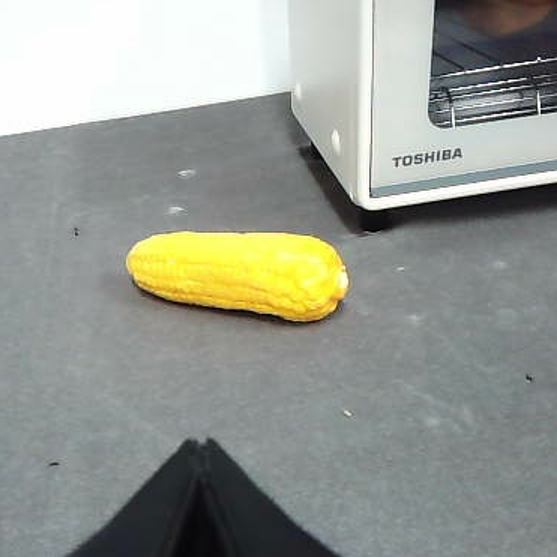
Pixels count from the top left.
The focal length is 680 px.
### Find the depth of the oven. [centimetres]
37.6

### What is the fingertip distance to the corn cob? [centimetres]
24.3

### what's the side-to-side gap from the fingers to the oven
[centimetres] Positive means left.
-15.8

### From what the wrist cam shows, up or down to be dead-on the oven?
up

